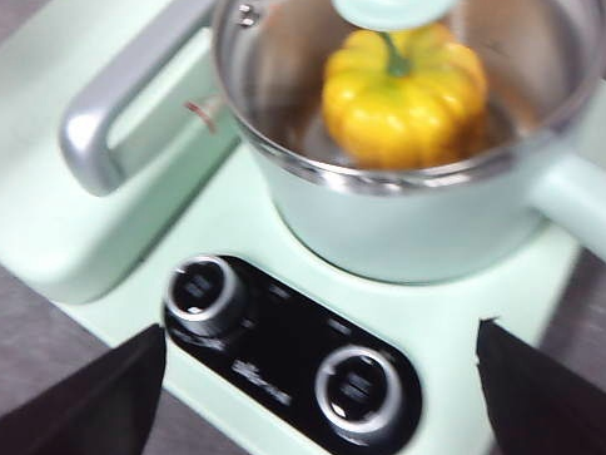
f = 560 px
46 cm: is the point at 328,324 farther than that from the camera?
No
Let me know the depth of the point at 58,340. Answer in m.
About 0.352 m
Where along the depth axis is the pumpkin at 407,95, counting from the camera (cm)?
About 25.6 cm
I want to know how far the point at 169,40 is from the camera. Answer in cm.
About 27.3 cm
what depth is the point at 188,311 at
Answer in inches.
About 10.1 in
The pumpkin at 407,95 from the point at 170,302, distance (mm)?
About 144 mm
